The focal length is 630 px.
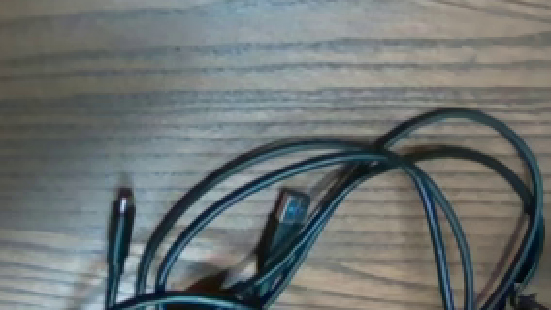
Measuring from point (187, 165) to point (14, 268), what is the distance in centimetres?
8.5

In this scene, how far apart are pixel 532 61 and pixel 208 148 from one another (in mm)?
147

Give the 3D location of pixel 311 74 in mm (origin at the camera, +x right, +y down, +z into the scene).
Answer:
(14, -33, 263)

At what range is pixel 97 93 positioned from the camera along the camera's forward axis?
24.2 cm

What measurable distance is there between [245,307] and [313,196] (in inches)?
2.24

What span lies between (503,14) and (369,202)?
0.099 m

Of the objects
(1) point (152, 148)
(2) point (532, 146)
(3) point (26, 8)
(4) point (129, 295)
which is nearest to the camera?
(3) point (26, 8)

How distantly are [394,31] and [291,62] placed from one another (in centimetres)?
4.5

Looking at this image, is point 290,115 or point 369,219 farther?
point 369,219

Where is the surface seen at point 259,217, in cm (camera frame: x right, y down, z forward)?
(-0.8, 2.7, 27.9)

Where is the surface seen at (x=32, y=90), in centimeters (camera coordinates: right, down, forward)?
(-9.5, -2.5, 23.5)

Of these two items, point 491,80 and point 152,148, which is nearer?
point 152,148

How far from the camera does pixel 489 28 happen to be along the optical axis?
27.7 cm

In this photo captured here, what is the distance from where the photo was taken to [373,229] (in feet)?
0.969

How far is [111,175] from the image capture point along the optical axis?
0.255 m

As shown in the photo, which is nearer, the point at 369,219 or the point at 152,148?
the point at 152,148

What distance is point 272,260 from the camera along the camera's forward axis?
285 mm

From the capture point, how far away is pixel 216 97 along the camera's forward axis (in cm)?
25.5

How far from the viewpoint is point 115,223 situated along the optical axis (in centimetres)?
26.1

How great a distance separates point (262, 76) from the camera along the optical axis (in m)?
0.257

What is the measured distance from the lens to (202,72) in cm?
25.0

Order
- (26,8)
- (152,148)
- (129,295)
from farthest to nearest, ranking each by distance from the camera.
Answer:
(129,295)
(152,148)
(26,8)

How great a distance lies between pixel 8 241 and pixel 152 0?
0.378 ft
